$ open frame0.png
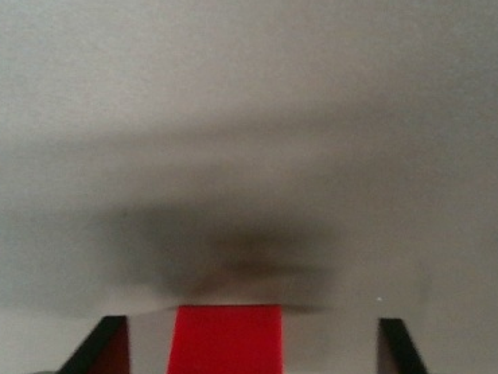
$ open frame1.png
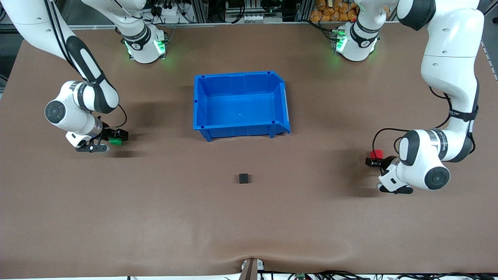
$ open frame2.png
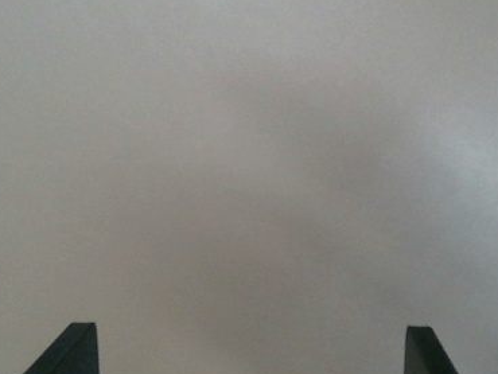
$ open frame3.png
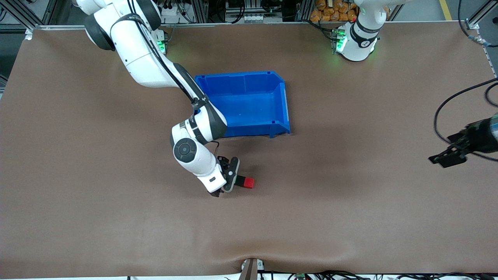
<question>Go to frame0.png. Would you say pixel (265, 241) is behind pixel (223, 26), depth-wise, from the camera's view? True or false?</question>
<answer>True.</answer>
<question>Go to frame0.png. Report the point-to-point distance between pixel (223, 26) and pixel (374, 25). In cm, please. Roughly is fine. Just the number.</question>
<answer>3</answer>
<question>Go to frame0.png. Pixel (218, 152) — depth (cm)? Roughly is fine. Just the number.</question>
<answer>13</answer>
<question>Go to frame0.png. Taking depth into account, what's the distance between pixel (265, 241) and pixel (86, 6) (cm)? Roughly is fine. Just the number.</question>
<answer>8</answer>
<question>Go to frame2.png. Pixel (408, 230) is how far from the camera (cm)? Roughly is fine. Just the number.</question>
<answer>52</answer>
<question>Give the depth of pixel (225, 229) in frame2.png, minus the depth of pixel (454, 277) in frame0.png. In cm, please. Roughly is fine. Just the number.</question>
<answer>37</answer>
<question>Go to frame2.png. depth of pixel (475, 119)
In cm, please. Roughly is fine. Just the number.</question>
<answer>48</answer>
